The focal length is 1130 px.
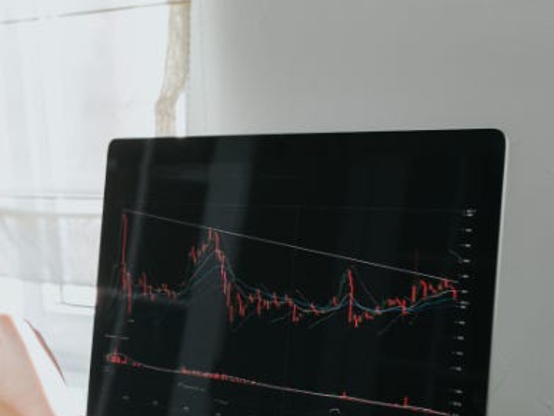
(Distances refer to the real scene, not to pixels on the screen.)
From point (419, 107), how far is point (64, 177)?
753 mm

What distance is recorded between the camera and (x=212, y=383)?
1.40 meters

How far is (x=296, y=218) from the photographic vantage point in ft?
4.44

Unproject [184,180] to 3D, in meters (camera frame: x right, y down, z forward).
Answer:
(-0.12, -0.03, 1.46)

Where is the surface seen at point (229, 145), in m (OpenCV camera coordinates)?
(-0.06, -0.08, 1.42)

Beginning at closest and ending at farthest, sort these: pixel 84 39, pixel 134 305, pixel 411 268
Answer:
pixel 411 268 < pixel 134 305 < pixel 84 39

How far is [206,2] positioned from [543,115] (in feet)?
1.93

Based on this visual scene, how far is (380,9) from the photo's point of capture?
5.48ft

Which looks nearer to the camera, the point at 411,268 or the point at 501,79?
the point at 411,268

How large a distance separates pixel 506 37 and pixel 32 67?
0.95 metres

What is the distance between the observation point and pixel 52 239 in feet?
7.02

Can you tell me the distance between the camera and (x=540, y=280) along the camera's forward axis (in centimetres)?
155

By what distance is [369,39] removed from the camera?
5.52 feet

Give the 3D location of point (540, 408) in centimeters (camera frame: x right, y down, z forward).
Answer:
(32, 25, 155)

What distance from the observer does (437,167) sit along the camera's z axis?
1.26 metres

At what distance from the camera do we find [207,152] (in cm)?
144

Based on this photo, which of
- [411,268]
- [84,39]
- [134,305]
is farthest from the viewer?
[84,39]

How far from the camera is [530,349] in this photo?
1.55 meters

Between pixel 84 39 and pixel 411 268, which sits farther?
pixel 84 39

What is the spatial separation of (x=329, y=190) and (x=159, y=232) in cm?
26

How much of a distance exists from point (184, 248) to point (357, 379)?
0.29m

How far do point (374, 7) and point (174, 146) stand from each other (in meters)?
0.39
